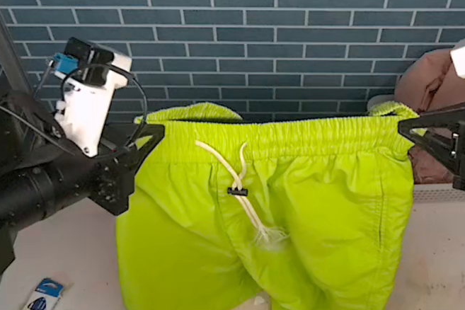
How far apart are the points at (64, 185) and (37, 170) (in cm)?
2.5
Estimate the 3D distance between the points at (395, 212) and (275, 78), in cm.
61.4
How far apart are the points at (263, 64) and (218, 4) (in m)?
0.17
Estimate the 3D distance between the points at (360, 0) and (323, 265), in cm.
56.4
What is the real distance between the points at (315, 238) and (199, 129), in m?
0.24
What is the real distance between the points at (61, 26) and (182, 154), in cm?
69.1
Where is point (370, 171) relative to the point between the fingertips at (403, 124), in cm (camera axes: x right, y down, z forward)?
-2.9, 5.1, 3.5
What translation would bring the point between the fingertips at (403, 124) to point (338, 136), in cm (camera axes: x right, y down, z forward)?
-7.0, 1.2, 0.0
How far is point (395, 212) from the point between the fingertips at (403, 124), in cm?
13.6
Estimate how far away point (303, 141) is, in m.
0.57
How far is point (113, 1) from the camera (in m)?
1.02
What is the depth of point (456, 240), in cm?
103.8
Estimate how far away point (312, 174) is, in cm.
59.6
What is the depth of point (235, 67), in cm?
116.7
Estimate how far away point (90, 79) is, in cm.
42.3
